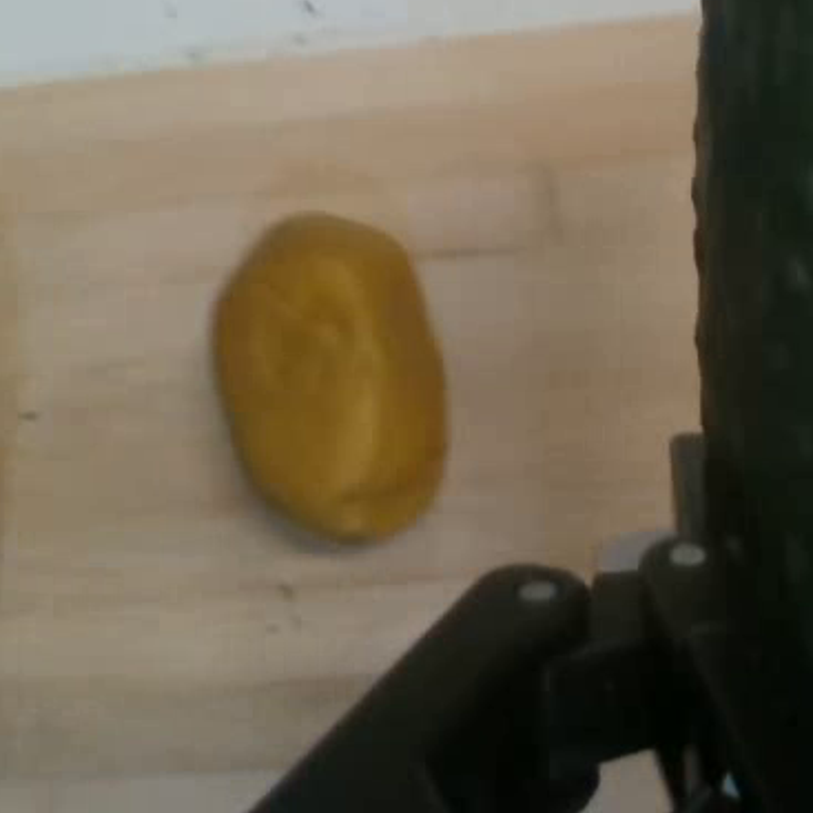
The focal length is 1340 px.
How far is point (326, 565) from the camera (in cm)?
38.6
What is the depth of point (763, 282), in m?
0.152
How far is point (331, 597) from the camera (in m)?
0.384
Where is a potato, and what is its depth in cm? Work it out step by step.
Location: (328, 375)
Endpoints: (285, 219), (376, 539)
Size in pixels = sqrt((376 - 285)^2 + (539 - 219)^2) = 333 px
Real size: about 9.0 cm
Depth = focal length * real size / size in pixels = 1340 * 9.0 / 333 = 36.2 cm
